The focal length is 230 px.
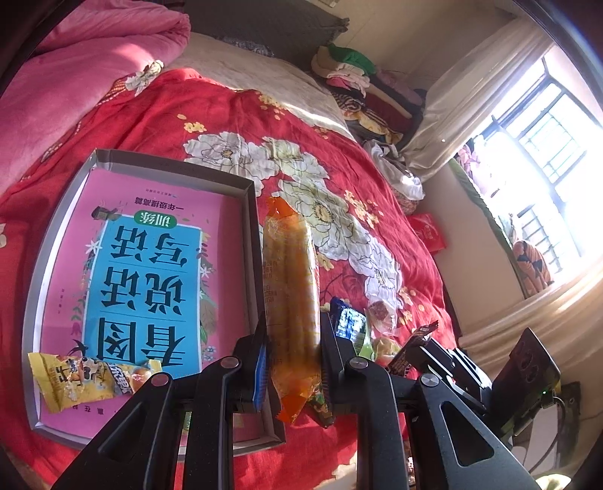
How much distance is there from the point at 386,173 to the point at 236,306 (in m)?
1.400

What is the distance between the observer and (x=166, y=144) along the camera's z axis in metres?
0.278

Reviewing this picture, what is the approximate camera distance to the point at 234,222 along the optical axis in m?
0.277

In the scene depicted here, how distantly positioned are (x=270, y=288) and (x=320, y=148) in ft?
1.745

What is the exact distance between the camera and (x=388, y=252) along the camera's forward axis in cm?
40.7

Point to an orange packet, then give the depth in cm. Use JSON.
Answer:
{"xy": [290, 287], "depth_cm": 10.2}

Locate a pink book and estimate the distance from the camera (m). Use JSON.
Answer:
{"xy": [147, 271], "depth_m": 0.191}

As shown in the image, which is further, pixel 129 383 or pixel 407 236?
pixel 407 236

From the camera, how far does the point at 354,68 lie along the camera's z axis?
3.952ft

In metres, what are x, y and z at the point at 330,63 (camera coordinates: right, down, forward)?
(0.244, -1.413, 1.244)

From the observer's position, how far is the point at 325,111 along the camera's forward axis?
2.728 feet

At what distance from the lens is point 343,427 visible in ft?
0.692

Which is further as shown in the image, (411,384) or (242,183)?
(242,183)

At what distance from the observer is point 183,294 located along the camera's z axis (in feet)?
0.664

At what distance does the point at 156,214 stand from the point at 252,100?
1.456 feet

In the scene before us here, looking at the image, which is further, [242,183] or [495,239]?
[495,239]

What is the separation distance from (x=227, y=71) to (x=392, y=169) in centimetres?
112.6

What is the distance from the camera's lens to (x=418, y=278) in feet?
1.439

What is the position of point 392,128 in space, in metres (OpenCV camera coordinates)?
(0.760, -1.024, 1.525)
